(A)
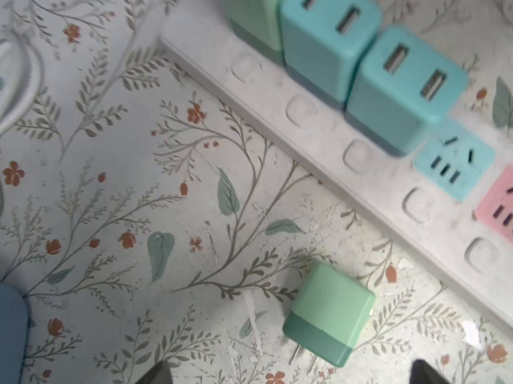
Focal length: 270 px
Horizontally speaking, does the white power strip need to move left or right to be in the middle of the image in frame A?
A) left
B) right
A) left

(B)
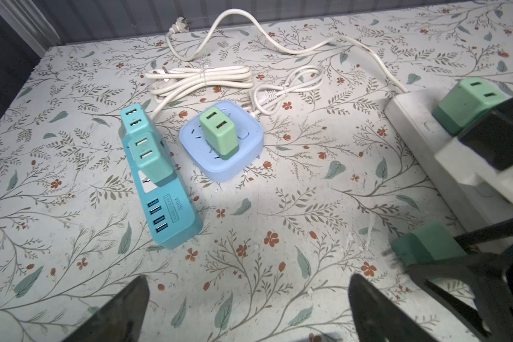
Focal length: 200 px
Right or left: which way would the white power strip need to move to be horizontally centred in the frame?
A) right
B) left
B) left

